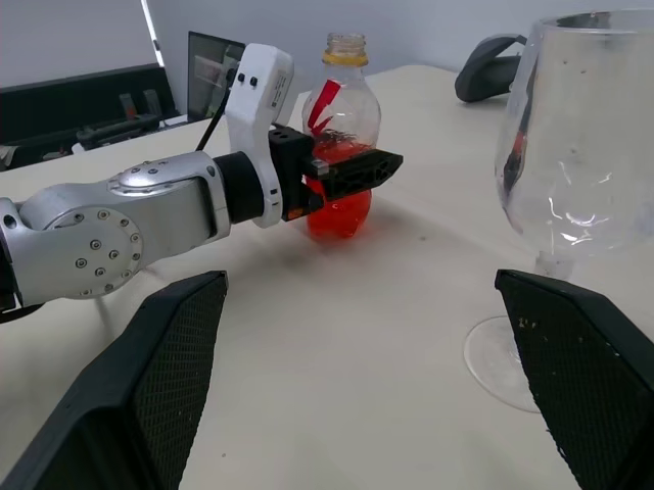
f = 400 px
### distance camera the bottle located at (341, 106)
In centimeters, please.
29.1 centimeters

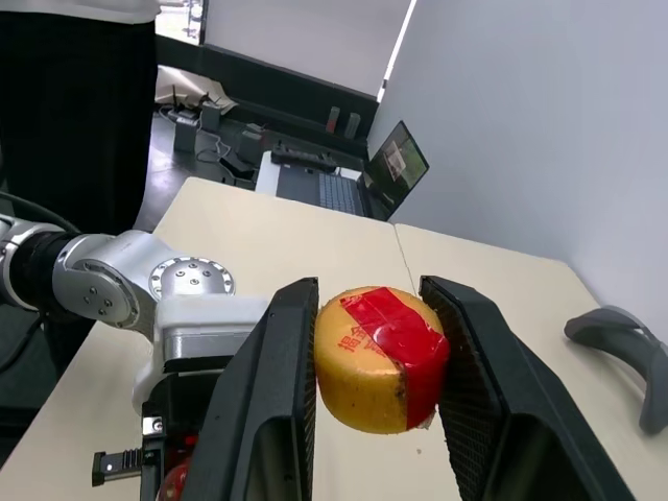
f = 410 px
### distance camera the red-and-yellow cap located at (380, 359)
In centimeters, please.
7.3 centimeters

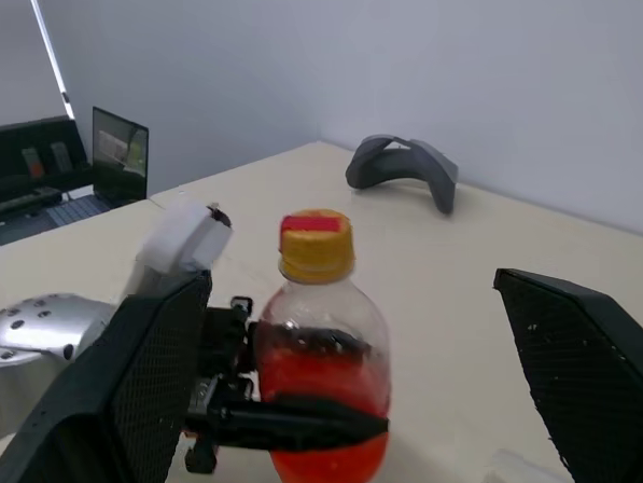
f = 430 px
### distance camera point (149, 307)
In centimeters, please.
7.4 centimeters

